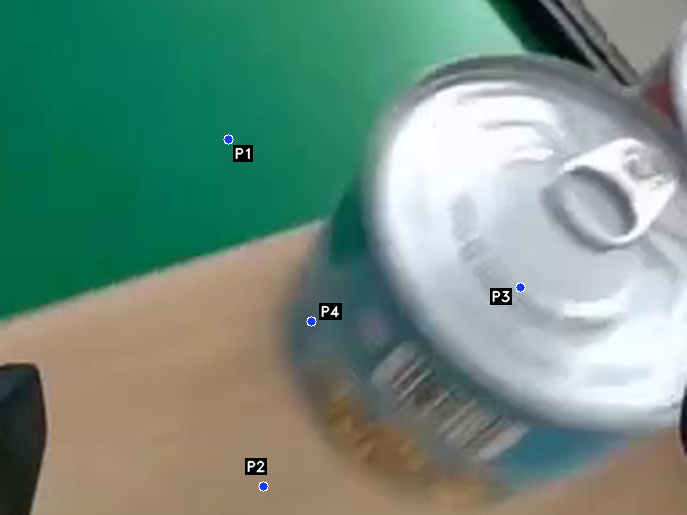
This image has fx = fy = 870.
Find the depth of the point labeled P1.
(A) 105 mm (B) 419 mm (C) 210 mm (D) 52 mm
(B) 419 mm
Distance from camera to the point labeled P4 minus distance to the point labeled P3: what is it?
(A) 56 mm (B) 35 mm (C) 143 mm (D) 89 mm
(B) 35 mm
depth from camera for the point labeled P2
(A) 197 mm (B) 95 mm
(A) 197 mm
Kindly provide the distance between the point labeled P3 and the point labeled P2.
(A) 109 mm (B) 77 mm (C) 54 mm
(B) 77 mm
